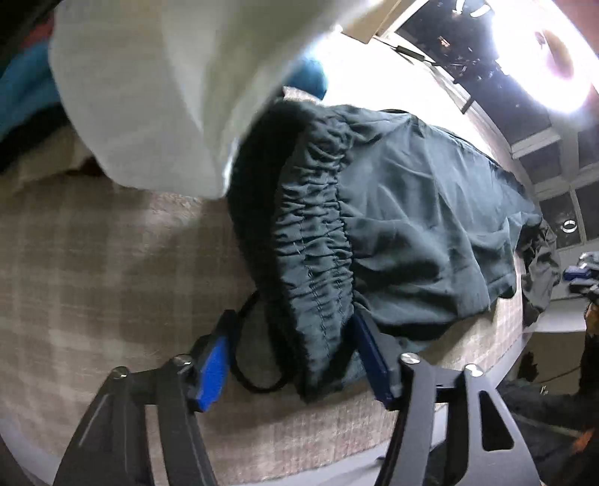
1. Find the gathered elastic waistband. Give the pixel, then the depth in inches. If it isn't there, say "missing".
(x=314, y=239), 4.1 in
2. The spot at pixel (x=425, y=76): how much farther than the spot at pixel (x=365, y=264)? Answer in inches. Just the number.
7.3
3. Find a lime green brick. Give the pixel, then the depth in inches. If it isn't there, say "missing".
missing
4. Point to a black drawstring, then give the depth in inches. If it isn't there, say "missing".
(x=263, y=389), 4.4 in
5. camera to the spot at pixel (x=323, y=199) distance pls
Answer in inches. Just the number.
4.2
